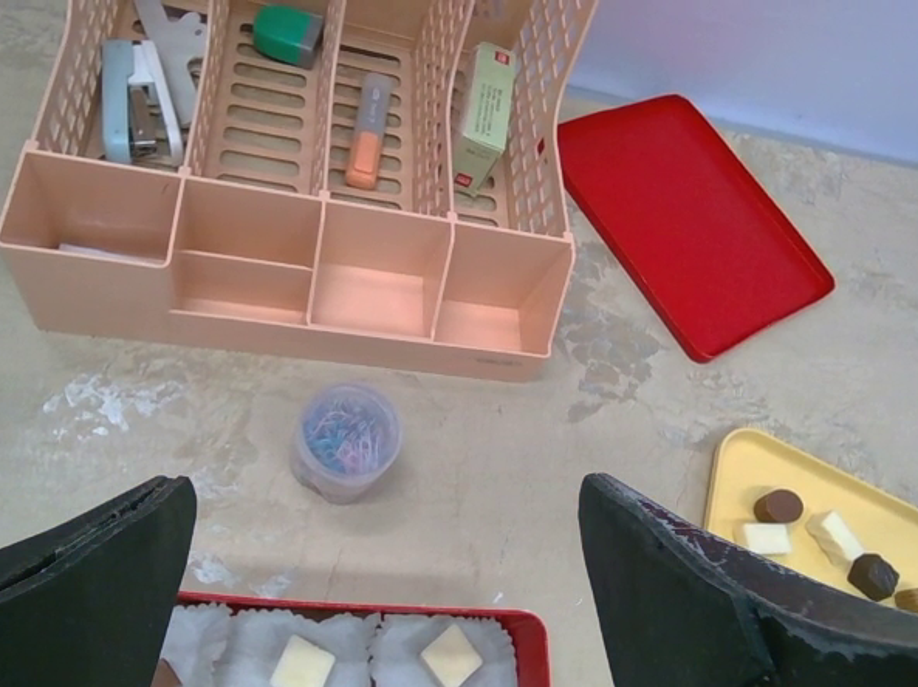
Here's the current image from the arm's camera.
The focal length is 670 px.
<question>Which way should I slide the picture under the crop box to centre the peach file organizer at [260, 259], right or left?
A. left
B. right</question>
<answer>B</answer>
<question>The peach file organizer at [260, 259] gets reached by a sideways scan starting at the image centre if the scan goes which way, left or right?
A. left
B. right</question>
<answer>A</answer>
